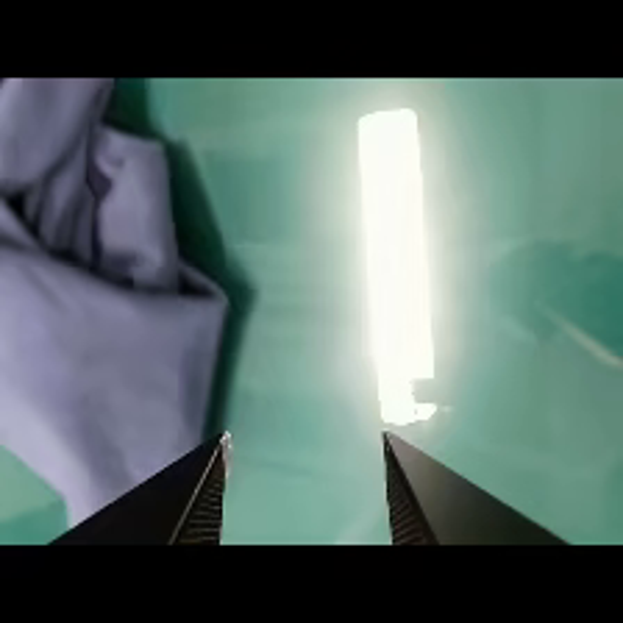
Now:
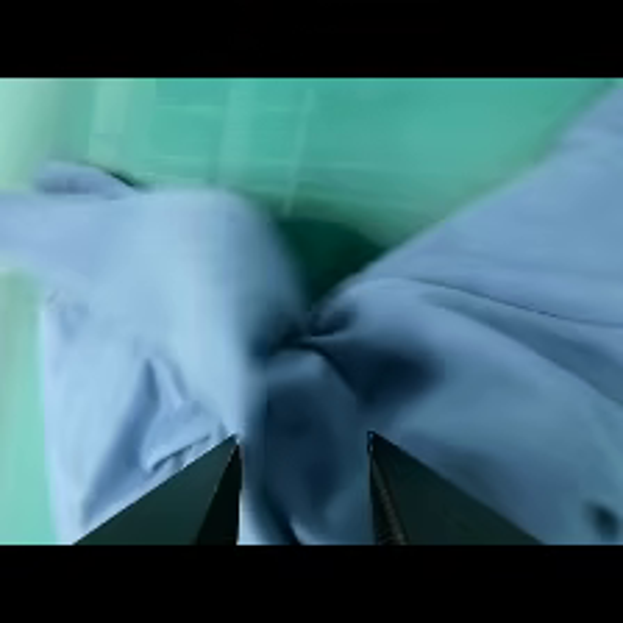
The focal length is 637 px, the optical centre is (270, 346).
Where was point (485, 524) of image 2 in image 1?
on the gripper
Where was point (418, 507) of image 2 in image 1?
on the gripper
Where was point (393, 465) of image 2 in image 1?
on the gripper
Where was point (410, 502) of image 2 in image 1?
on the gripper
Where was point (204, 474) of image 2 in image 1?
on the gripper
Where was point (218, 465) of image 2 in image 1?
on the gripper
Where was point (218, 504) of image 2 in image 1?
on the gripper
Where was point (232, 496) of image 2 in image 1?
on the gripper
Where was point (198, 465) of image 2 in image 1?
on the gripper
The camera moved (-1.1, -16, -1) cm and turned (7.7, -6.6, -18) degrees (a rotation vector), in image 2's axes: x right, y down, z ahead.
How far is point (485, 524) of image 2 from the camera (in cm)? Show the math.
Match in image 1: it moves with the camera, so can't triangulate
Depth ≈ 11.2 cm
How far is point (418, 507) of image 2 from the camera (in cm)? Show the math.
Match in image 1: it moves with the camera, so can't triangulate
Depth ≈ 12.0 cm
